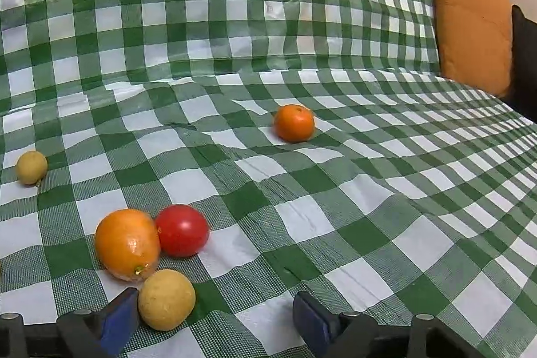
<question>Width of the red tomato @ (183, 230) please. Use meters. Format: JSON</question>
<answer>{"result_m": 0.028}</answer>
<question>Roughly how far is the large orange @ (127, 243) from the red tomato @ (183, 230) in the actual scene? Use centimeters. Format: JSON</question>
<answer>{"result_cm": 3.1}</answer>
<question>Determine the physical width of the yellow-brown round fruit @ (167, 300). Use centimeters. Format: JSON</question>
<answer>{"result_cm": 2.5}</answer>
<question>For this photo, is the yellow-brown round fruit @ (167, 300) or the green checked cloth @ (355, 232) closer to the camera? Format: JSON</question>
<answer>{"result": "yellow-brown round fruit"}</answer>
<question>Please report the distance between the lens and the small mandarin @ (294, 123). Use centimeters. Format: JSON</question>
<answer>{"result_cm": 28.3}</answer>
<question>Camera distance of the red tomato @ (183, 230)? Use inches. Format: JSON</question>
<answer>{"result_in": 6.9}</answer>
